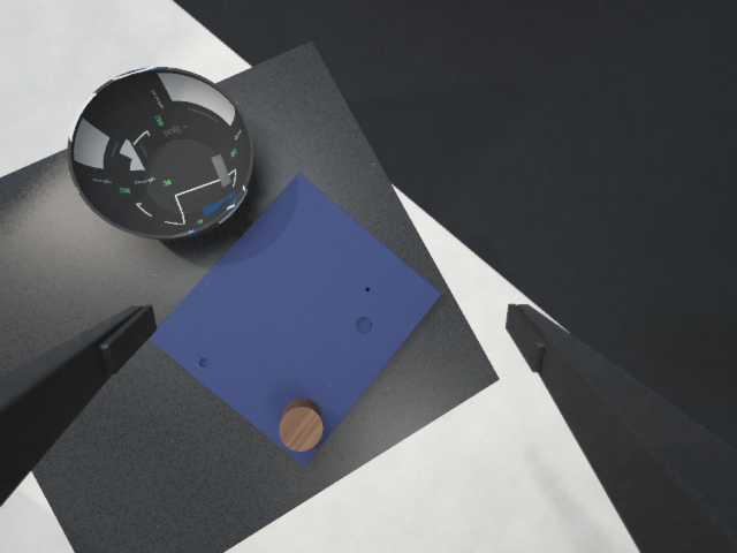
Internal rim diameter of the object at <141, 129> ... 134 mm
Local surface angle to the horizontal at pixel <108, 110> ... 74 deg
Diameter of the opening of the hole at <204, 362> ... 8 mm
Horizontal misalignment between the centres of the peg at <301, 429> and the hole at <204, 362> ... 97 mm
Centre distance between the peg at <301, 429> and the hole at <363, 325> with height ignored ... 98 mm
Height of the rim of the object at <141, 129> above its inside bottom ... 62 mm
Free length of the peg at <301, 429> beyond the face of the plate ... 42 mm
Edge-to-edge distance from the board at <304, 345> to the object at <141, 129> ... 23 mm
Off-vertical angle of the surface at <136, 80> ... 6 deg
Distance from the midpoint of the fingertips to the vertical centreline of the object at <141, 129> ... 178 mm
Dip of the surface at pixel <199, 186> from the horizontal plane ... 0 deg
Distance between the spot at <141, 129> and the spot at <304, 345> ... 240 mm
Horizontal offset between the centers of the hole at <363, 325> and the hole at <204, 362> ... 143 mm
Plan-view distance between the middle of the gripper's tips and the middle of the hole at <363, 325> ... 45 mm
